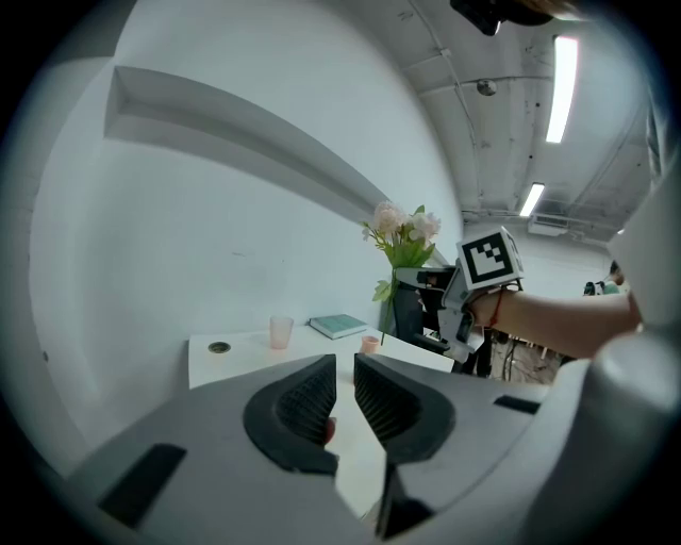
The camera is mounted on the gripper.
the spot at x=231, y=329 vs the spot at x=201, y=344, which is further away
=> the spot at x=231, y=329
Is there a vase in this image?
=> yep
